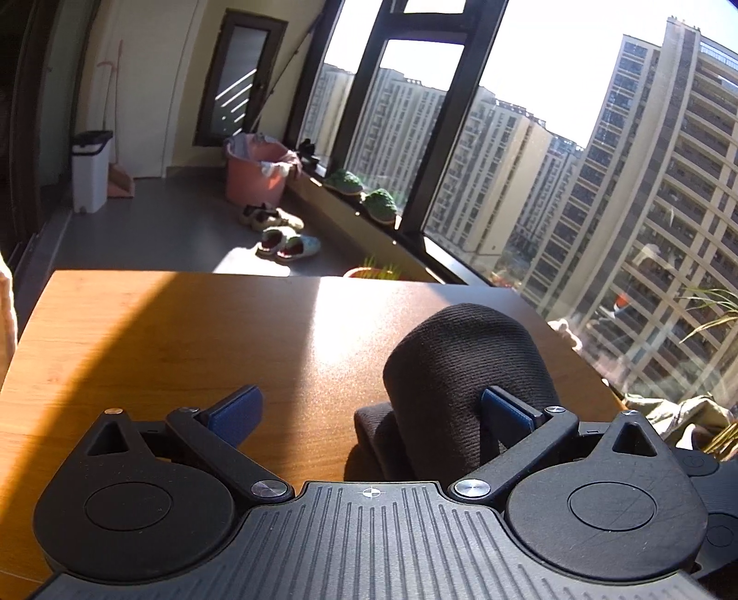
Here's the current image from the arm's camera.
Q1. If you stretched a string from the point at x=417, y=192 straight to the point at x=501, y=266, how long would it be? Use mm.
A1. 458 millimeters

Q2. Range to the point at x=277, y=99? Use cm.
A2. 207.5 centimeters

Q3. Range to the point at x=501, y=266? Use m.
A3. 1.241 meters

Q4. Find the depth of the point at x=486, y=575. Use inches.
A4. 1.5 inches

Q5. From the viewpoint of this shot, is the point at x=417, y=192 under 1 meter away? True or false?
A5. false

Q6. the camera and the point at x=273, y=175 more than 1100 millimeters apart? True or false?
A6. true

